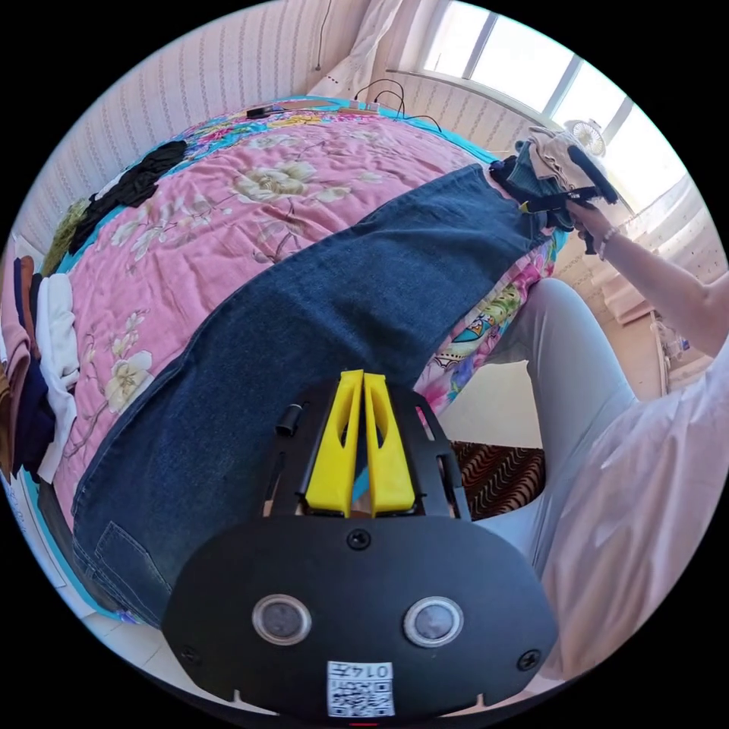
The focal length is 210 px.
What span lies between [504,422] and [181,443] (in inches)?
42.93

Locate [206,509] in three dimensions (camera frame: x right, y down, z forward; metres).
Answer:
(-0.147, 0.125, 0.139)

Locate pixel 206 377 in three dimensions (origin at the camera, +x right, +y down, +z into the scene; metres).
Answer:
(-0.151, 0.005, 0.167)

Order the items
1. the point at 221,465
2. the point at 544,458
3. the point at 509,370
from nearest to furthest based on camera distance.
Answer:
1. the point at 221,465
2. the point at 544,458
3. the point at 509,370

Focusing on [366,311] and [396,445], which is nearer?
[396,445]

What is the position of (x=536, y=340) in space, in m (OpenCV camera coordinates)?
(0.339, -0.064, 0.352)

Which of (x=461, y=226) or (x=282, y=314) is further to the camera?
(x=461, y=226)

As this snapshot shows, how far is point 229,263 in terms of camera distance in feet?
0.740

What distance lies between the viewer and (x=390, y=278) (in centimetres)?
23.4

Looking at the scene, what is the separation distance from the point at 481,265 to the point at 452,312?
0.113 m

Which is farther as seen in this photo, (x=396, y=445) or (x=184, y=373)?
(x=184, y=373)

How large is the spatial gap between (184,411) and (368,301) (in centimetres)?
21.3

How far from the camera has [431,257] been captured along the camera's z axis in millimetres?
255

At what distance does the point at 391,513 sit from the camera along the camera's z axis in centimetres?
6.0

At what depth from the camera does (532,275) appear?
0.335 meters

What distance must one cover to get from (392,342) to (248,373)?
0.141m

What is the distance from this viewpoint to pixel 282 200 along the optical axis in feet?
0.879

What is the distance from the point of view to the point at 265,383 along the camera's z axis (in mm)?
179

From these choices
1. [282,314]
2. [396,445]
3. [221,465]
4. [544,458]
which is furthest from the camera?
[544,458]

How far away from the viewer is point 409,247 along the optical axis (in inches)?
9.95

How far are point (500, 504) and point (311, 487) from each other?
14.26 inches

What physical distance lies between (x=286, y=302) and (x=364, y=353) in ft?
0.309

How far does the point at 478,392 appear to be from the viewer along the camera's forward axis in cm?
87.4
